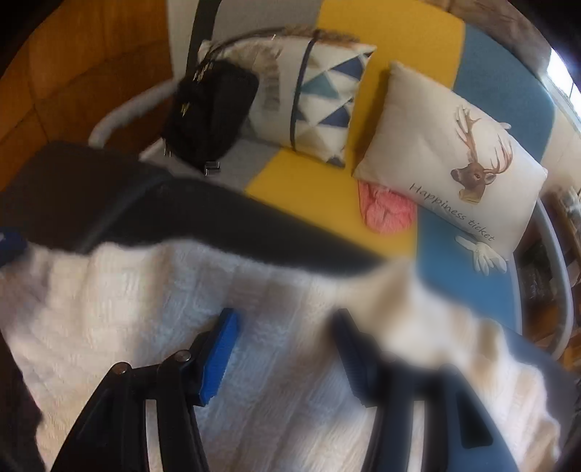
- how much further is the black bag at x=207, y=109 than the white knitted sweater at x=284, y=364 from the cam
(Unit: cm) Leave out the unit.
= 29.9
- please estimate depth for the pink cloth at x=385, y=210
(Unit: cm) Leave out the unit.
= 43.6
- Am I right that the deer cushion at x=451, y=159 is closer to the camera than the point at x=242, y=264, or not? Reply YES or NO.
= NO
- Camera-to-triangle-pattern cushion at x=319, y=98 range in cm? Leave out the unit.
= 39.8
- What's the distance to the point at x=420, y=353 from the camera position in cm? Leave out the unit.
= 9.8
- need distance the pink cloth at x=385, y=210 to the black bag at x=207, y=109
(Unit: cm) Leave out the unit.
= 44.6
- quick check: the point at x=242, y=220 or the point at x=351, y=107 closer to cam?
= point at x=242, y=220
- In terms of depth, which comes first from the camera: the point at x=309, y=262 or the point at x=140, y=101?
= point at x=309, y=262
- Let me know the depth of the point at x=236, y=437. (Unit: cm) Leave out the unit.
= 7.7
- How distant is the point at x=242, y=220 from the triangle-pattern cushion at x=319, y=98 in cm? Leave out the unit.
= 40.3
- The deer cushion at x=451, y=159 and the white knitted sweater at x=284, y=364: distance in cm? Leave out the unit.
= 49.3
